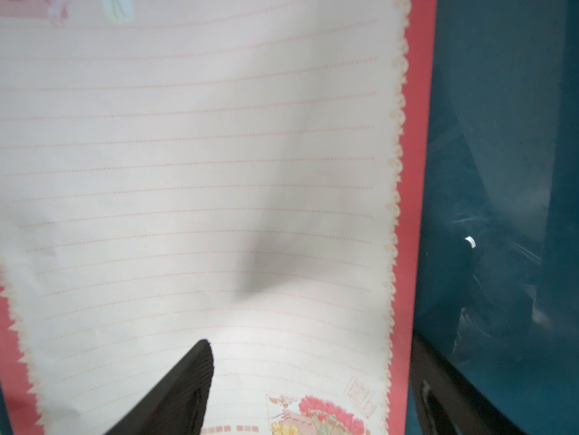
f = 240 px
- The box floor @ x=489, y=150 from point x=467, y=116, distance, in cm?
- 1.1 centimeters.
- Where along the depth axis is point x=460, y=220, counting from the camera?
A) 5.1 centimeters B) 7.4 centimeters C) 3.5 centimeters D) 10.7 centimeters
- B)
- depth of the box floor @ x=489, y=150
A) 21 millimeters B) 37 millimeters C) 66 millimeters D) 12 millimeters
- C)
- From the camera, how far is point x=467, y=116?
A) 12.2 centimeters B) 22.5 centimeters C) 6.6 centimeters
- C)
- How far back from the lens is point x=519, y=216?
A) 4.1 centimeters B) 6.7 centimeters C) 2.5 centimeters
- B)
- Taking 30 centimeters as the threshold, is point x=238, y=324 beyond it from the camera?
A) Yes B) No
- B)
